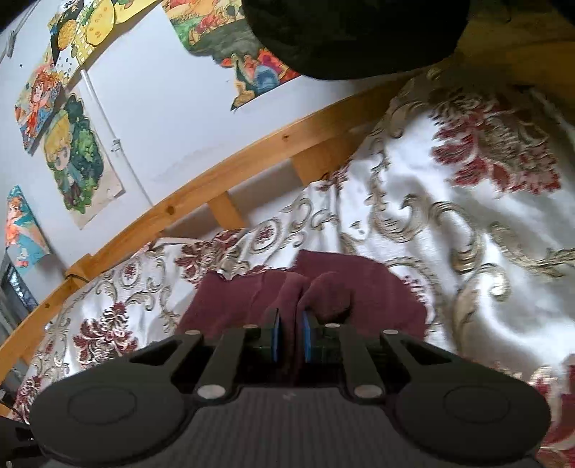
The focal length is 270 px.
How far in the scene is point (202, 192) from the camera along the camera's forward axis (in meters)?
0.52

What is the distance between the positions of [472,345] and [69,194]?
961mm

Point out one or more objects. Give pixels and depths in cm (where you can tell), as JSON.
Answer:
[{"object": "maroon garment", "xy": [230, 299]}, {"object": "bedspread", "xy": [449, 230], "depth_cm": 20.6}]

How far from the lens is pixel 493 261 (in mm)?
160

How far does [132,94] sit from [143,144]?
0.14 metres

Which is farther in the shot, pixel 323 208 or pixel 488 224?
pixel 323 208

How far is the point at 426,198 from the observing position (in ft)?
0.78

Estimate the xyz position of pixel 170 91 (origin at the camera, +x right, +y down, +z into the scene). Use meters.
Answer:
(-0.274, -0.360, 0.483)

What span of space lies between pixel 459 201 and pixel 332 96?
1.260 feet

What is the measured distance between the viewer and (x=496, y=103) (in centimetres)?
20.8

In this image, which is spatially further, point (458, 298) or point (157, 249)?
point (157, 249)

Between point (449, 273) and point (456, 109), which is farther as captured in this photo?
point (456, 109)

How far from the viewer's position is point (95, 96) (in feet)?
1.56

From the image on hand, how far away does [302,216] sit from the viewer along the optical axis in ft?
1.40

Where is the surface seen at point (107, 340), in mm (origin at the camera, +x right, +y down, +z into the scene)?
(-362, 178, 414)

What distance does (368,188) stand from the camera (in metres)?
0.33

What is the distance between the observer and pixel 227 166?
487 mm

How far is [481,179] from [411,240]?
0.10 meters
